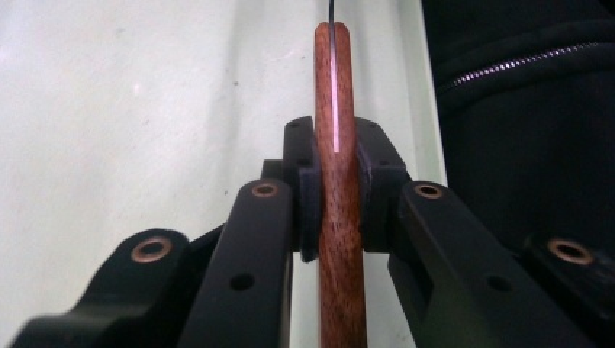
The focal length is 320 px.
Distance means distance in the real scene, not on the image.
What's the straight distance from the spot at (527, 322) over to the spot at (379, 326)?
about 11.4 cm

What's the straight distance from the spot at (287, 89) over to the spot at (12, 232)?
about 14.8 cm

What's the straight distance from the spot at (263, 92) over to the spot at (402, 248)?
about 13.0 cm

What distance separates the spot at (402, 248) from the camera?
about 7.2 cm

